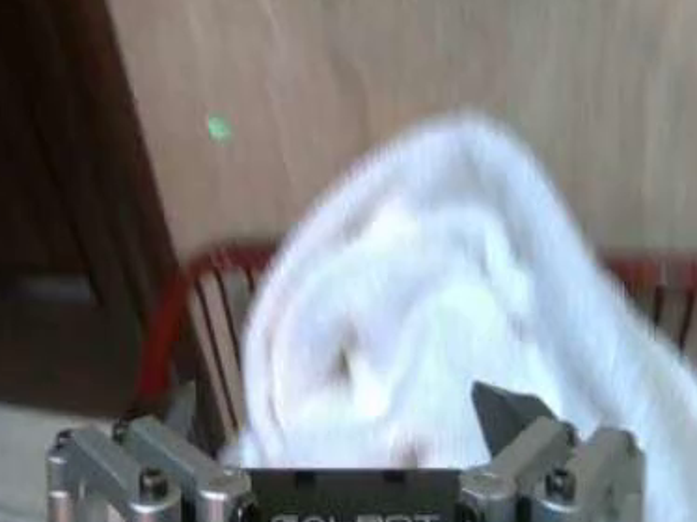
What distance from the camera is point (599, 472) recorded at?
14.3 cm

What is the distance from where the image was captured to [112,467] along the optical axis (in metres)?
0.136

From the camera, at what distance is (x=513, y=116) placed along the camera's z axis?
33.6 cm

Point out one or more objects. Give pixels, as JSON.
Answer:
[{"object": "towel", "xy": [448, 284]}]

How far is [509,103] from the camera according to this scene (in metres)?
0.333

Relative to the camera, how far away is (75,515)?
5.88 inches
